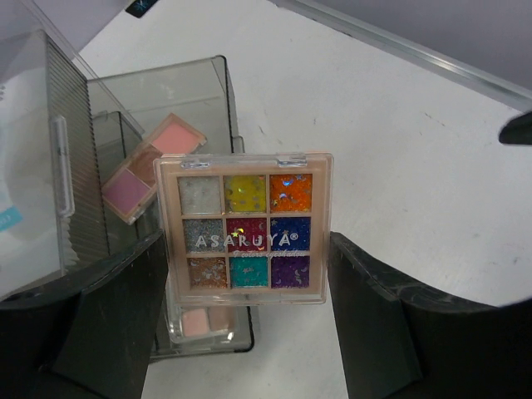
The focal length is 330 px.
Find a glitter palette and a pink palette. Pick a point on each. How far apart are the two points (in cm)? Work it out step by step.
Glitter palette: at (246, 218), depth ≈ 14.3 cm
Pink palette: at (130, 190), depth ≈ 29.3 cm
Gap across the image ≈ 11.2 cm
Depth gap = 29.3 − 14.3 = 15.0 cm
Straight-line distance = √(gap across the image² + depth gap²) = √(11.2² + 15.0²) = 18.7 cm
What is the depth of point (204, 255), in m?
0.150
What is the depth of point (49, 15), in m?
0.397
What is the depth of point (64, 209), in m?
0.191
